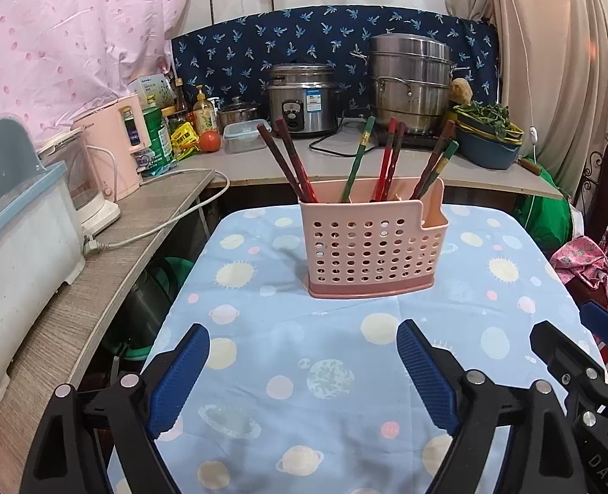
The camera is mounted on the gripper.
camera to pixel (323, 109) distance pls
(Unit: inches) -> About 31.4 inches.
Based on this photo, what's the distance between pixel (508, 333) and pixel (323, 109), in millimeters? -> About 805 millimeters.
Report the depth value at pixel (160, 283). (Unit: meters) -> About 0.595 meters.
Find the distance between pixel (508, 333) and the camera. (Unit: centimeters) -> About 26.9 centimeters.
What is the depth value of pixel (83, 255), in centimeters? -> About 35.4 centimeters.
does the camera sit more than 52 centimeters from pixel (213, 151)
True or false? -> True.
